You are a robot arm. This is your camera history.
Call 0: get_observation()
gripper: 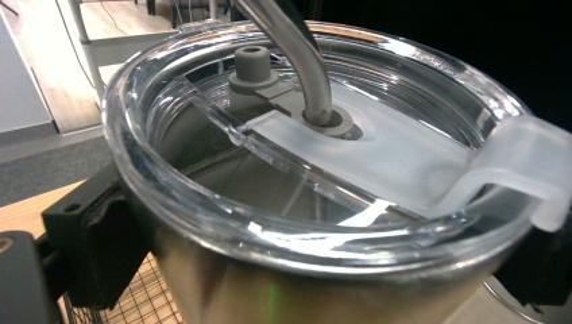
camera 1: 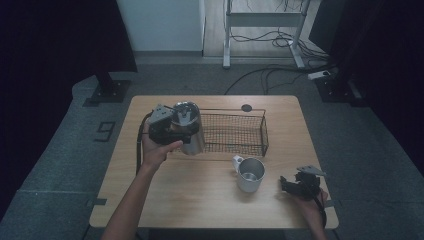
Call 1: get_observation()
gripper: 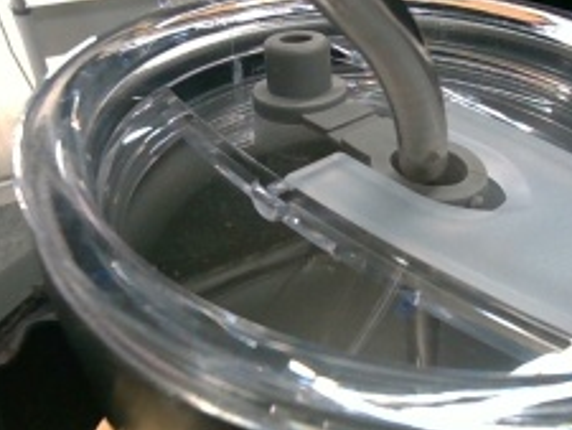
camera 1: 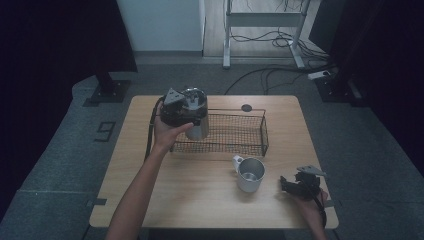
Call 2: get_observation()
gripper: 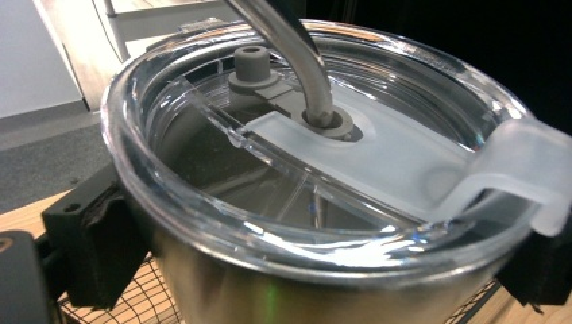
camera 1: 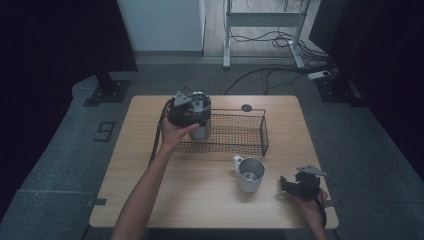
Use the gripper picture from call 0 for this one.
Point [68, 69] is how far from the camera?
Roughly 2.04 meters.
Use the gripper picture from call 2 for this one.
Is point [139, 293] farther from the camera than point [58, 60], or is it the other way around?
The more distant is point [58, 60].
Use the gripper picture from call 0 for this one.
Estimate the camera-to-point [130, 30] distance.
That's 2.17 meters.
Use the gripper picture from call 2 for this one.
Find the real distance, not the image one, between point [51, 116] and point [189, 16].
Straight line: 0.87 meters.
